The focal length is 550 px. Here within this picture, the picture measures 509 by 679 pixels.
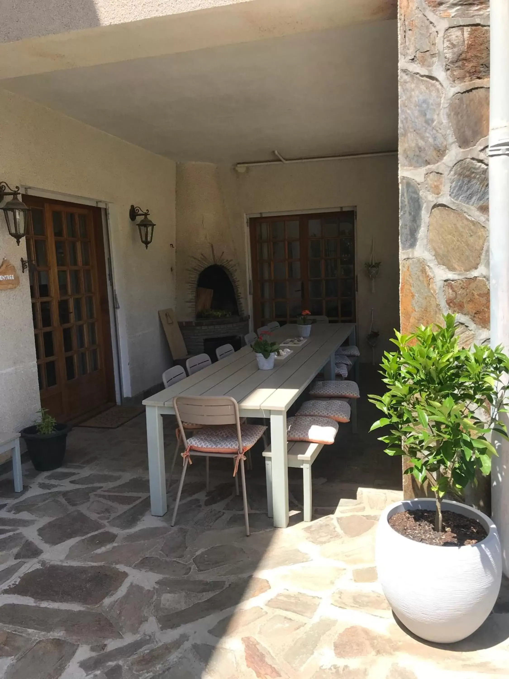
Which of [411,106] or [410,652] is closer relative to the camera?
[410,652]

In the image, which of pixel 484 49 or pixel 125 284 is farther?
pixel 125 284

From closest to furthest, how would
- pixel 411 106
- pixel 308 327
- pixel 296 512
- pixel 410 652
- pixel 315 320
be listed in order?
pixel 410 652 → pixel 411 106 → pixel 296 512 → pixel 308 327 → pixel 315 320

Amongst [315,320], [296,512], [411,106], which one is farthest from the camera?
[315,320]

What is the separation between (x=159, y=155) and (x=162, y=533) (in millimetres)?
5010

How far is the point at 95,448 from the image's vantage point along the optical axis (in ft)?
15.2

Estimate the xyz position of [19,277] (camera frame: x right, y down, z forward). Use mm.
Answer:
(-1832, -480, 4312)

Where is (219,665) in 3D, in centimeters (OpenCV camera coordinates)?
(-13, 121, 207)

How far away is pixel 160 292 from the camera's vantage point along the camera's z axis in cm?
687

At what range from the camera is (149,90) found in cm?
439

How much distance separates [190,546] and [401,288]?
1.72 meters

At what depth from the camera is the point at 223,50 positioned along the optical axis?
12.0 feet

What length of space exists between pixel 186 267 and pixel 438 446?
566 cm

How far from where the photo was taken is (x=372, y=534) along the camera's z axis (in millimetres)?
2945

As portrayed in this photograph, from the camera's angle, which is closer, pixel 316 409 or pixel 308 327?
pixel 316 409

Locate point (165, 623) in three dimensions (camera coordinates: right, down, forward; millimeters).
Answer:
(-375, 1191, 2324)

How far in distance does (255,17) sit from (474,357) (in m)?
1.97

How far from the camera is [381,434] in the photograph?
15.4ft

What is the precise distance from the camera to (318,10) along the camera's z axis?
2.68m

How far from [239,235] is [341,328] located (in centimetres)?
240

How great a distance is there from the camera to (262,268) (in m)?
7.88

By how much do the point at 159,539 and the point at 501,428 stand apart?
1880 mm

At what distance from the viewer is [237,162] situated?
290 inches
